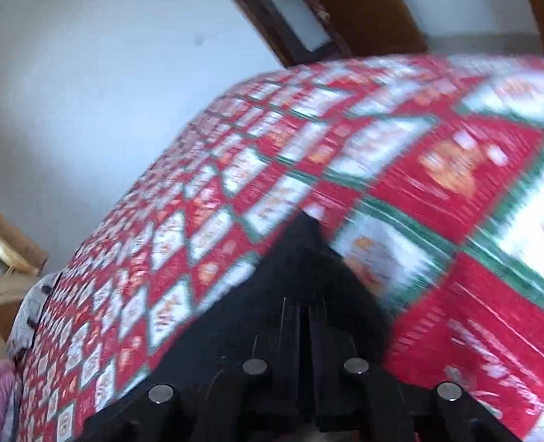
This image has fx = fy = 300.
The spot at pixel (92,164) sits 81 inches from the camera.
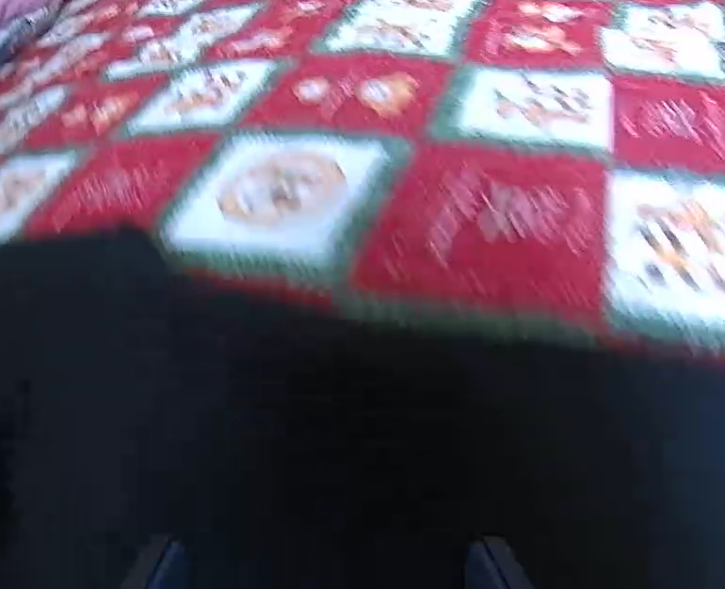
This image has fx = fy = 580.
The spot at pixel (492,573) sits 4 inches from the camera.
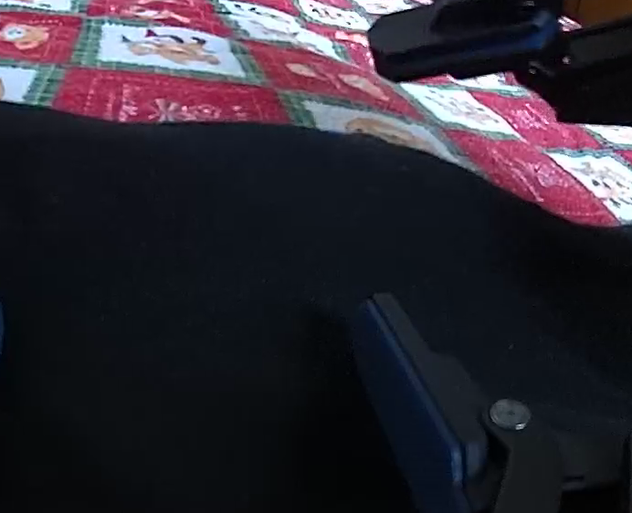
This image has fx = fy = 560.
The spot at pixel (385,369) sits 4 inches from the camera.
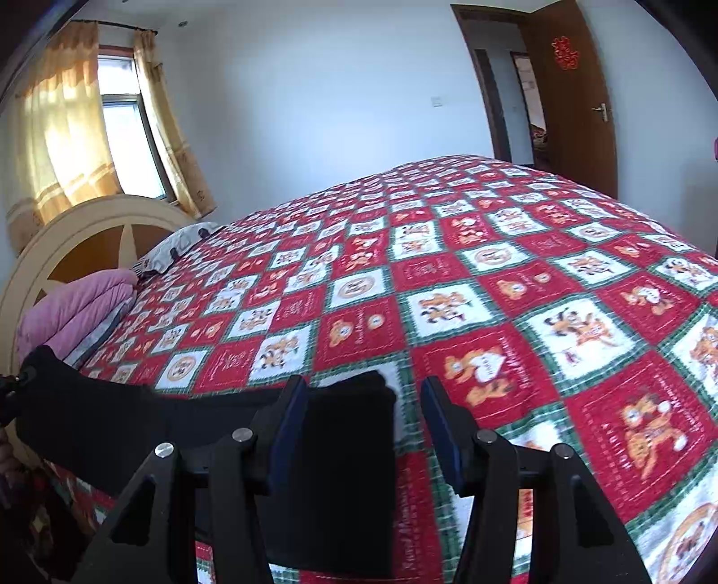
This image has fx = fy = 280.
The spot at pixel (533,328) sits 8 inches from the camera.
